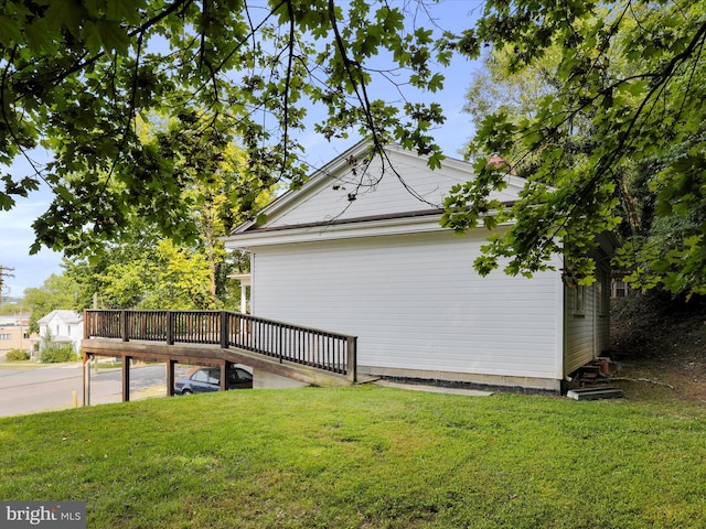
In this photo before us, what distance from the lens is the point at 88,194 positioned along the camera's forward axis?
11.3 ft

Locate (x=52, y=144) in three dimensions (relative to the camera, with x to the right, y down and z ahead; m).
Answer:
(-2.65, -1.05, 3.53)

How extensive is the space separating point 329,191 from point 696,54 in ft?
24.6

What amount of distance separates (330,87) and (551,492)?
3959mm

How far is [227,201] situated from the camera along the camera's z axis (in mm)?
3482

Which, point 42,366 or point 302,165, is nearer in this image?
point 302,165

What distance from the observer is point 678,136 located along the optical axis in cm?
318

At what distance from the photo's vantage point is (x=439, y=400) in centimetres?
655

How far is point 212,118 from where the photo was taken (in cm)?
358

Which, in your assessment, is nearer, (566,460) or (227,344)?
(566,460)

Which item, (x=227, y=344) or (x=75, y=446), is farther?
(x=227, y=344)

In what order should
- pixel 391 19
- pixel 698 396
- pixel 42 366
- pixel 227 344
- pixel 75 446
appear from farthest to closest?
1. pixel 42 366
2. pixel 227 344
3. pixel 698 396
4. pixel 75 446
5. pixel 391 19

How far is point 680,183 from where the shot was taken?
2.00 metres

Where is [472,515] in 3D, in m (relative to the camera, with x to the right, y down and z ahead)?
(0.91, 1.90, 3.04)

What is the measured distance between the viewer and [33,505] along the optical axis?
317 cm

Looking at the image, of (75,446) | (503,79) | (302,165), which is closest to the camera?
(302,165)

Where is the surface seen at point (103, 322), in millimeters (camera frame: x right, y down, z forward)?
(-7689, 1782, 12352)

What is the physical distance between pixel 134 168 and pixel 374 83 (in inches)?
84.7

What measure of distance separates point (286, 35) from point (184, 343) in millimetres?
8996

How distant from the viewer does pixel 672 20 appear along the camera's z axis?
3232 millimetres

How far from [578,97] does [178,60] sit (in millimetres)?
3390

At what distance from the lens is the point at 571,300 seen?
855 cm

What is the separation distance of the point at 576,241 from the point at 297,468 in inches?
127
